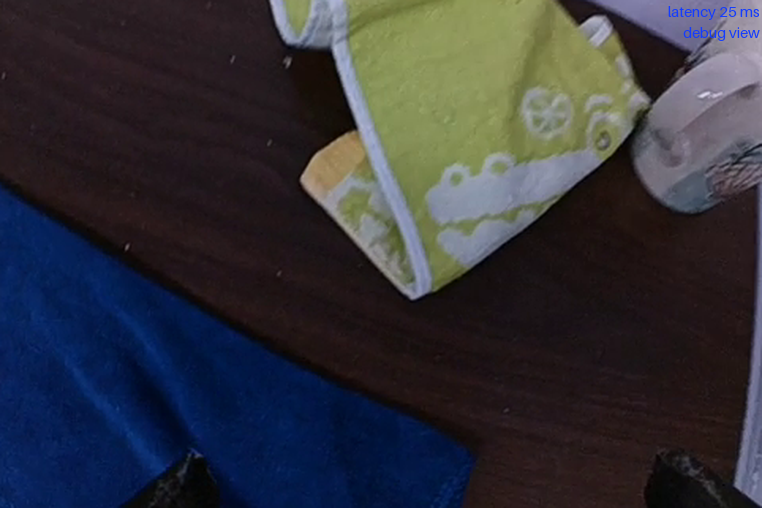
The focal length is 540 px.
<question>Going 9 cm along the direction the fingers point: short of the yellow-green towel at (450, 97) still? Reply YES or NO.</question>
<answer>YES</answer>
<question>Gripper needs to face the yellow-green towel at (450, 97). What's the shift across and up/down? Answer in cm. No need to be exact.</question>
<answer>right: 1 cm and up: 3 cm</answer>
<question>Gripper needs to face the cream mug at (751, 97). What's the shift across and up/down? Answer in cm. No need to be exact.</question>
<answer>right: 15 cm and up: 5 cm</answer>
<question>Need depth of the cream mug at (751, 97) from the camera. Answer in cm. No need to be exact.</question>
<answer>21 cm</answer>
